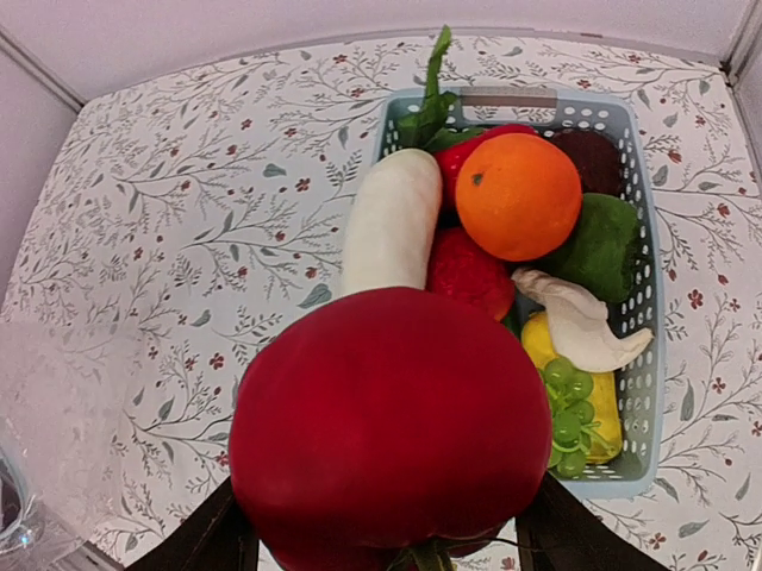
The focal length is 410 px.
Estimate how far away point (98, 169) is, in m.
0.536
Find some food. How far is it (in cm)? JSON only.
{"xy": [519, 189], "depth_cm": 19.9}
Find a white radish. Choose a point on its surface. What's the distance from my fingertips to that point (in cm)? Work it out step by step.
Where the fingertips would meet: pixel (387, 490), depth: about 9.3 cm
White radish: pixel (395, 211), depth: about 23.2 cm
Forward = object depth - fingertip depth = 23.2 - 9.3 = 13.9 cm
Right of the fingertips: about 0.6 cm
Down from the fingertips: about -9.4 cm
Distance = sqrt(forward^2 + right^2 + down^2) = sqrt(13.9^2 + 0.6^2 + (-9.4)^2) = 16.8 cm
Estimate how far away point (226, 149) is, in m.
0.460
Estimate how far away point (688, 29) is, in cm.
34.3
